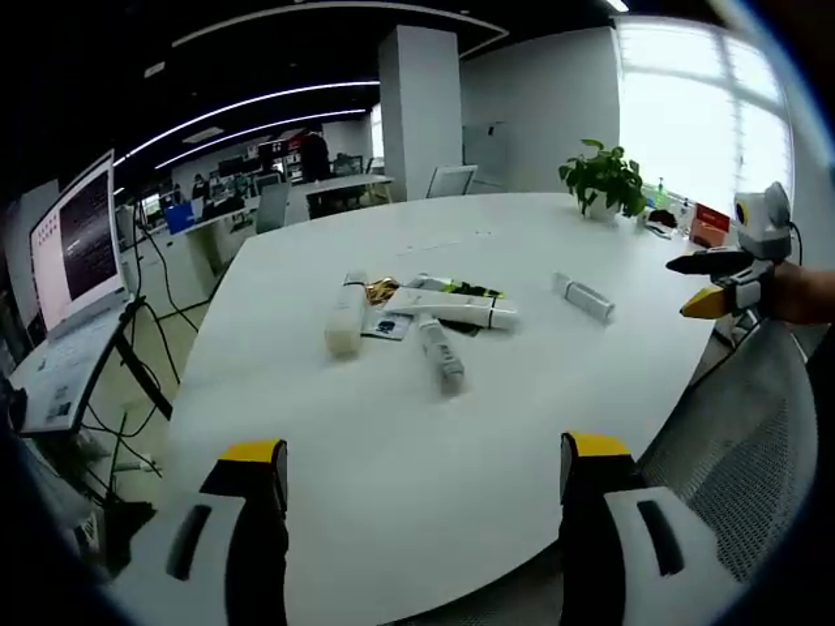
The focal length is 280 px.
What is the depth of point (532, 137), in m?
2.48
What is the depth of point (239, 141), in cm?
409.6
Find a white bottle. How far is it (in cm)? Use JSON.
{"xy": [343, 329], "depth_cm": 32.6}
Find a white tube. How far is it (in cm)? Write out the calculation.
Position in the image: (453, 307)
Endpoints: (390, 301), (517, 315)
Size in pixels = √((517 − 390)² + (315 − 301)²) = 128 px
True size ≈ 18.7 cm
Depth = focal length × true size ÷ size in pixels = 280 × 18.7 ÷ 128 = 40.9 cm
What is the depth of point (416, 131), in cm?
247.6
